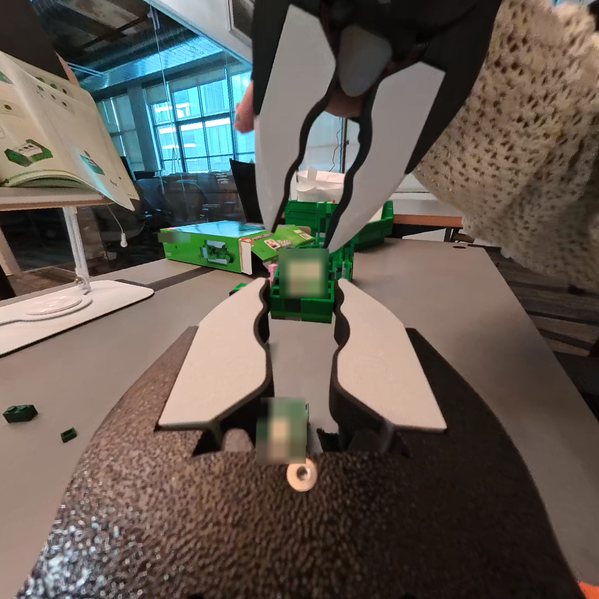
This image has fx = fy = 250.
Depth estimate for the grey table seen at (97, 350), please. [centimeters]
Answer: ~29 cm
camera to the surface at (338, 303) distance pls
[centimeters]
Answer: ~11 cm
depth from camera for the green box seen at (210, 248)
[centimeters]
Answer: ~55 cm
